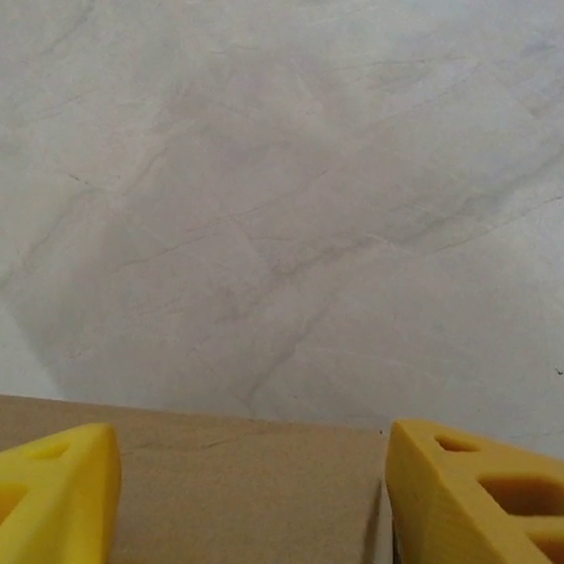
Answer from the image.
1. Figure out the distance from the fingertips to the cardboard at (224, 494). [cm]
It measures 1.3 centimetres.
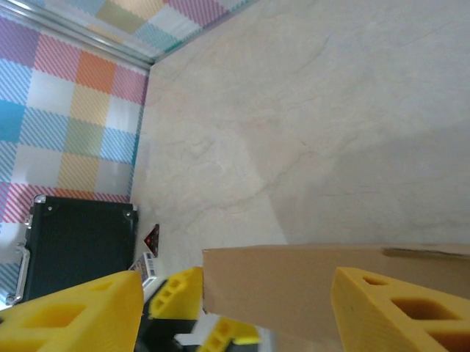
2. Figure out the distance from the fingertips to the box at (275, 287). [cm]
It measures 9.9 centimetres.
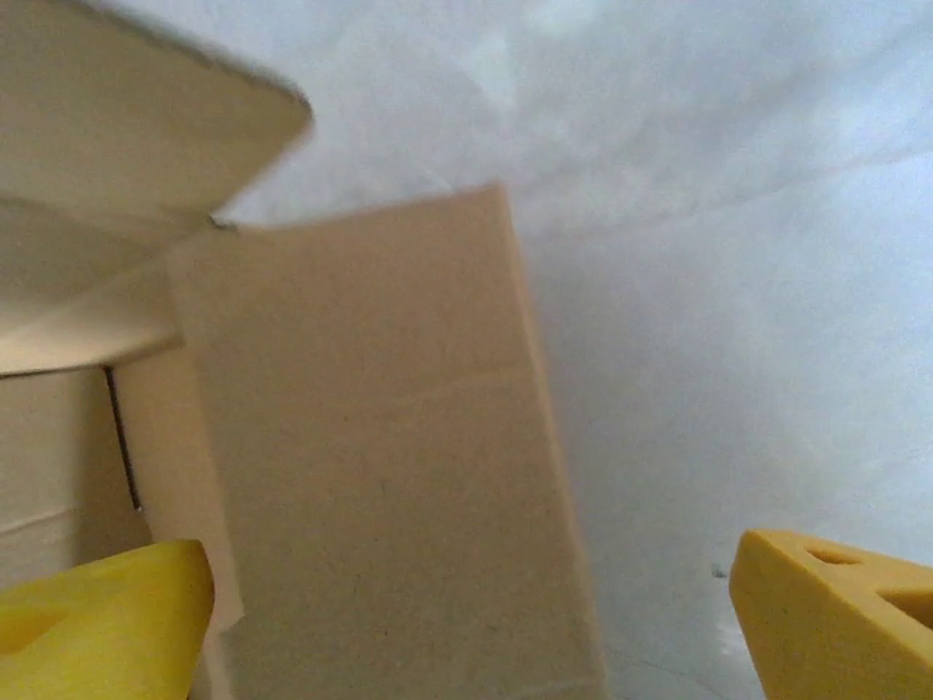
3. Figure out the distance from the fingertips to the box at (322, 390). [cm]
It measures 3.7 centimetres.
